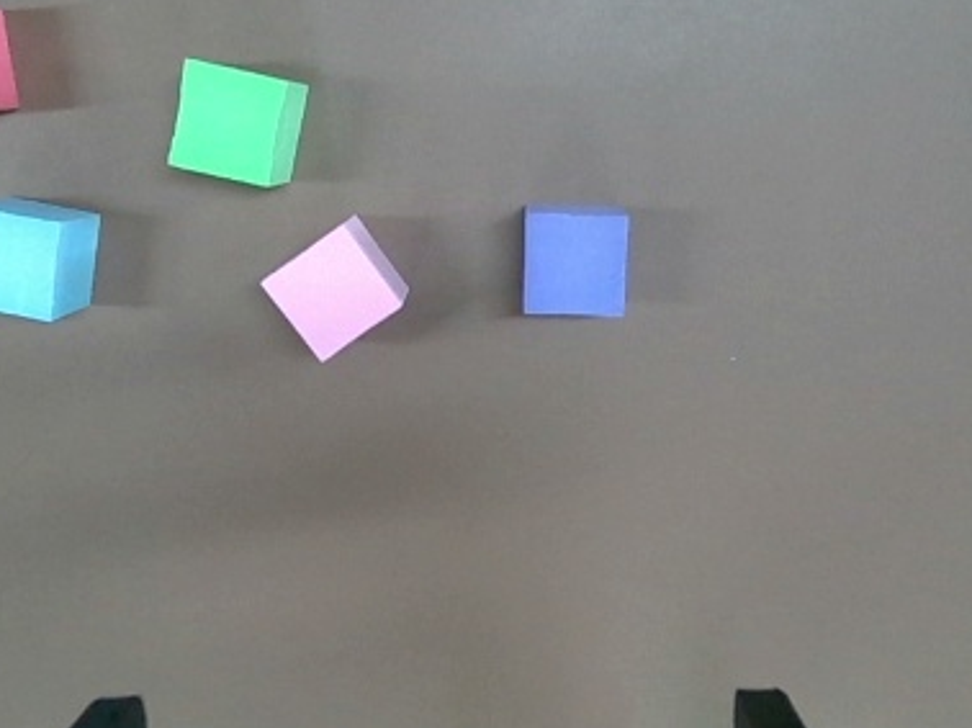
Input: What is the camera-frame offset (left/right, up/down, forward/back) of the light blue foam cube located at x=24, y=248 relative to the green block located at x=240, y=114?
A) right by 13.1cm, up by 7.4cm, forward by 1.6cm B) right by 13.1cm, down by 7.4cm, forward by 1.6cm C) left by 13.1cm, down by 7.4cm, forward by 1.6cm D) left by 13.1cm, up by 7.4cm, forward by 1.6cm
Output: C
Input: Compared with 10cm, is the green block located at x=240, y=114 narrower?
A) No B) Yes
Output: B
